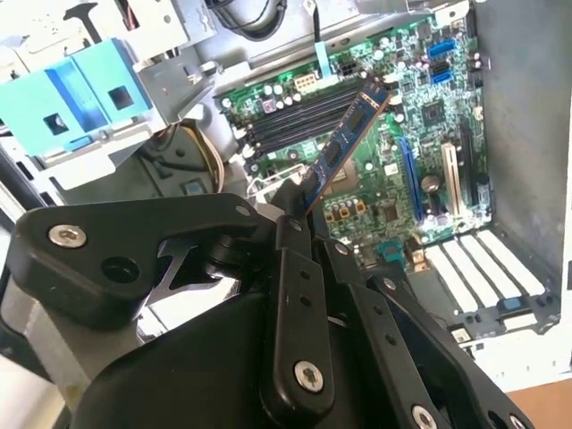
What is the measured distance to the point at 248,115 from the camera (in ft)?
1.156

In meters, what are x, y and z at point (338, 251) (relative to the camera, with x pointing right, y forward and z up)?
(0.018, 0.118, -0.013)

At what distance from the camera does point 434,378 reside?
0.296 ft

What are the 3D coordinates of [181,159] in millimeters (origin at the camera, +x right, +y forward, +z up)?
(-113, 385, 59)

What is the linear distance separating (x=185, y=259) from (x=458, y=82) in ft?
1.113

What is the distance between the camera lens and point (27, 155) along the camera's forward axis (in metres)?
0.214

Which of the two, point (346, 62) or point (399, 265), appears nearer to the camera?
point (346, 62)

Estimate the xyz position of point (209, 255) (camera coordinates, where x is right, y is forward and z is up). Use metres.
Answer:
(-0.023, 0.106, -0.012)

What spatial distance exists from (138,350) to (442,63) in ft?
1.172

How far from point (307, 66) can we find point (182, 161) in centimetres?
16.5

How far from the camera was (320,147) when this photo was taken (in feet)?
1.206

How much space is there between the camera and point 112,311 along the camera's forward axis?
6.5 centimetres

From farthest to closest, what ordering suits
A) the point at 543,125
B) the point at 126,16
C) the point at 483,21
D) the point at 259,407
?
the point at 483,21, the point at 543,125, the point at 126,16, the point at 259,407

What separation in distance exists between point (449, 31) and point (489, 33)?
0.033m

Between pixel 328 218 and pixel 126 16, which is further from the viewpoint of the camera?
pixel 328 218

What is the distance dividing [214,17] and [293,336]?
330 millimetres

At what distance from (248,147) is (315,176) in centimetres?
22.4

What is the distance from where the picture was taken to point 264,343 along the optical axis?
0.245ft

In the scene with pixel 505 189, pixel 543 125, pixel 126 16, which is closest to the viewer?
pixel 126 16

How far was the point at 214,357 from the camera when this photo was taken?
0.066 meters

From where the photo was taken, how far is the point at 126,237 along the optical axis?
77 mm

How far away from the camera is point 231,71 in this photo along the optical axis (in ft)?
1.107

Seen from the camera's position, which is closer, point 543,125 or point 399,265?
point 543,125
